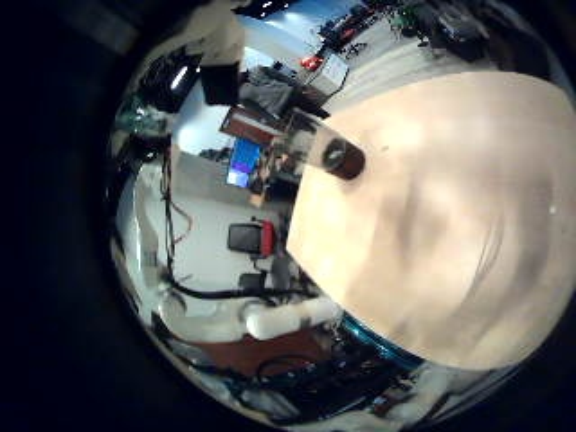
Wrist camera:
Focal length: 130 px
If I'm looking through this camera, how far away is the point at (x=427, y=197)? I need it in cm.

Looks like 26.5 cm.

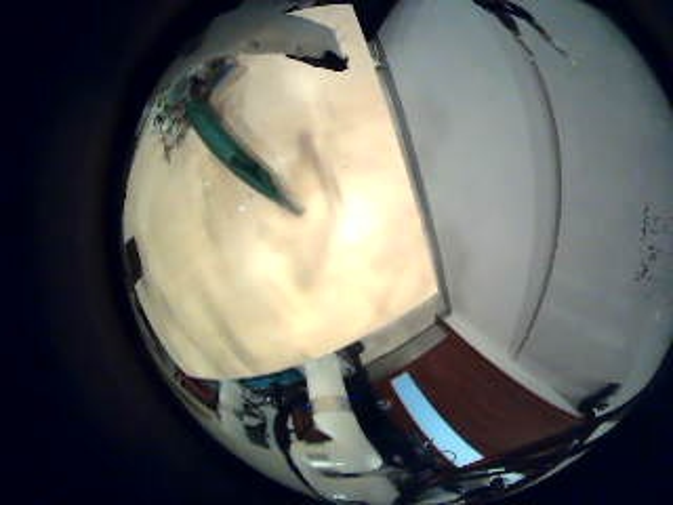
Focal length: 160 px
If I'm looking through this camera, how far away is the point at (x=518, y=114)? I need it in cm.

Looks like 37.9 cm.

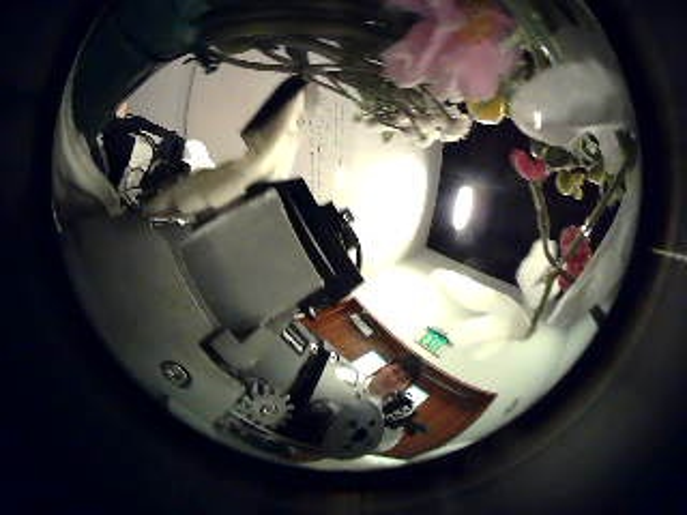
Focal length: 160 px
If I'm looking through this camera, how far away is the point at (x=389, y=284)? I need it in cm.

Looks like 166.9 cm.

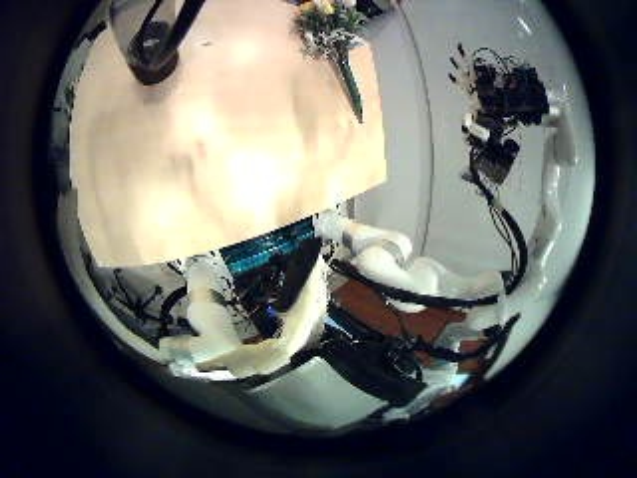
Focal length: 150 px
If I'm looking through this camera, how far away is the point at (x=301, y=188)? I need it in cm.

Looks like 44.1 cm.

